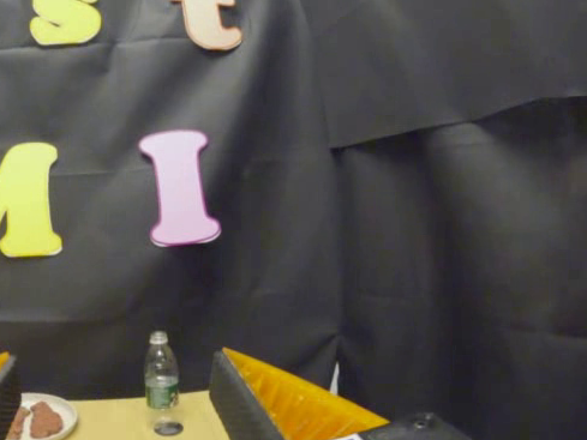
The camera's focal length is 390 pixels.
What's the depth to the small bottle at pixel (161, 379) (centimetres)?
The camera sees the small bottle at pixel (161, 379) at a depth of 61.5 centimetres.
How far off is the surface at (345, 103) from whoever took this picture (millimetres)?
From the viewpoint of this photo, the surface at (345, 103) is 1019 millimetres away.
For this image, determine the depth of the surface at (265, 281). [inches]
The surface at (265, 281) lies at roughly 39.0 inches from the camera.
